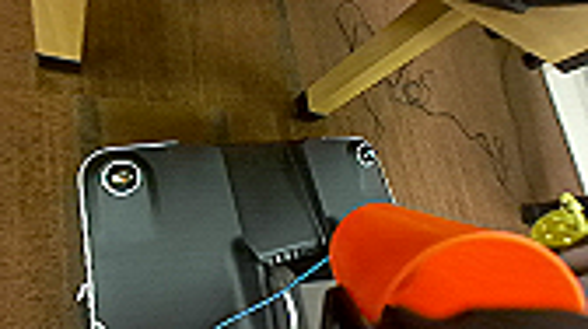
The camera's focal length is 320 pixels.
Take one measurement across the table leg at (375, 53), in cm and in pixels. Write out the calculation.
Actual size ≈ 9.2 cm
Opposite edges: (368, 43), (387, 72)
Apparent size = sqrt((387 - 368)^2 + (72 - 43)^2) = 35 px
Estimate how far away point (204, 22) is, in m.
0.980
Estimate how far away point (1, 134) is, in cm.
64.6
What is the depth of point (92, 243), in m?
0.442
